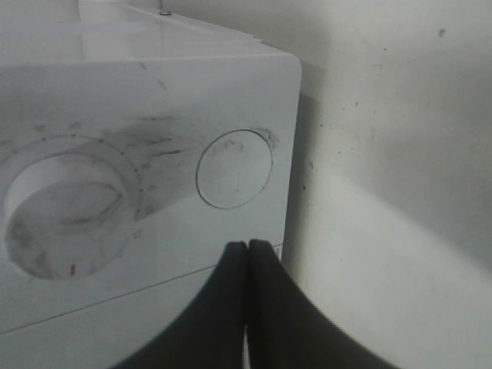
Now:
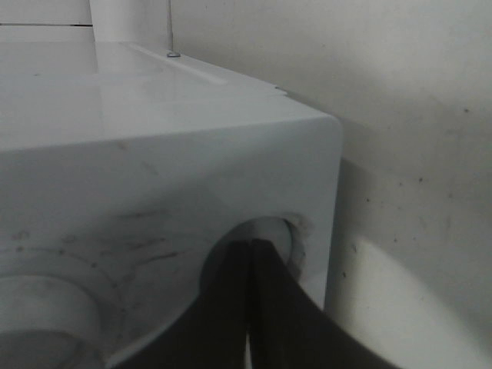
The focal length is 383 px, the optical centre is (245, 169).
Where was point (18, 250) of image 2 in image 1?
[72, 136]
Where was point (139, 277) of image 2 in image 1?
[153, 166]
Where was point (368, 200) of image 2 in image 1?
[321, 125]
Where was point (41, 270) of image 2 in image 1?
[87, 152]
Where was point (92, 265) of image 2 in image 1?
[121, 153]
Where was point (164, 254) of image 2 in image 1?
[171, 150]
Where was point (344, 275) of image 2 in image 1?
[303, 188]
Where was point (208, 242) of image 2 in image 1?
[202, 145]
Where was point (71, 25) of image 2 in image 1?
out of view
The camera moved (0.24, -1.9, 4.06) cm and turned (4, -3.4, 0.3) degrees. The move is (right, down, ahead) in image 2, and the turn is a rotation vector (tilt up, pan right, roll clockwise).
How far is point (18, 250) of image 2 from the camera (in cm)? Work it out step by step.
Match in image 1: (72, 136)
Lens distortion: small
Without the rotation = (72, 136) rotated by (-4, 3.4, -0.3) degrees = (99, 164)
Disparity in y = 164 - 250 = -86 px
Pixels from centre = 164 - 169 = -5 px
Depth = (focal length × move down - pixels from centre × move ahead) / disparity = (383 × (-1.9) - (-5) × 4.06) / (-86) = (-727.7 - (-20.3)) / (-86) = -707.4 / (-86) = 8.2 cm
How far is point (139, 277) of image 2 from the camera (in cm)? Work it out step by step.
Match in image 1: (153, 166)
Lens distortion: small
Without the rotation = (153, 166) rotated by (-4, 3.4, -0.3) degrees = (177, 193)
Disparity in y = 193 - 277 = -84 px
Pixels from centre = 193 - 169 = 24 px
Depth = (focal length × move down - pixels from centre × move ahead) / disparity = (383 × (-1.9) - 24 × 4.06) / (-84) = (-727.7 - 97.44) / (-84) = -825.14 / (-84) = 9.8 cm
